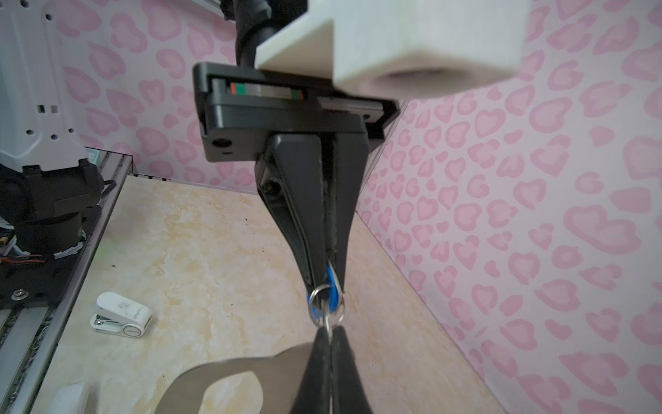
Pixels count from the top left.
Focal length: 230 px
Can you estimate how far the surface at (x=320, y=232) is from the blue key at pixel (x=333, y=288)?
A: 57 millimetres
B: 26 millimetres
Answer: B
Does the surface at (x=180, y=91) appear deeper in the image than the surface at (x=524, y=354)?
A: No
B: Yes
Answer: B
Where along the depth axis is the surface at (x=320, y=232), counting from the camera?
A: 213 millimetres
B: 110 millimetres
Answer: B
Checking: how far is the blue key at pixel (x=333, y=288) from my camera right now?
A: 112 millimetres
B: 79 millimetres
Answer: A
